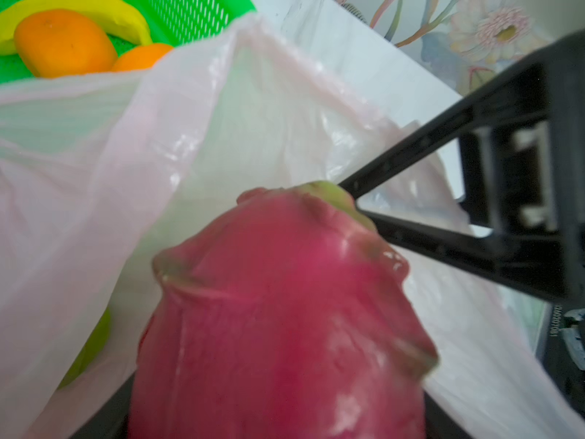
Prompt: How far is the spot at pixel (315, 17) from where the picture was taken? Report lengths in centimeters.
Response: Around 40.2 centimeters.

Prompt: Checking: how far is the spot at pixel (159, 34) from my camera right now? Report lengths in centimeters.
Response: Its depth is about 28.8 centimeters.

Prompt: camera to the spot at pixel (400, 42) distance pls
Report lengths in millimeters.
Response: The camera is 483 millimeters from the spot at pixel (400, 42).

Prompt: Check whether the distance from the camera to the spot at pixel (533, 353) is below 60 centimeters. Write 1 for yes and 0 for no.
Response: 1

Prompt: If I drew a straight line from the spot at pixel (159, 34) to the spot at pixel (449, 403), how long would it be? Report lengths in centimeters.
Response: About 47.2 centimeters.

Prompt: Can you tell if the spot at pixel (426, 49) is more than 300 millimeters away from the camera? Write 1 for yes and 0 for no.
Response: 1

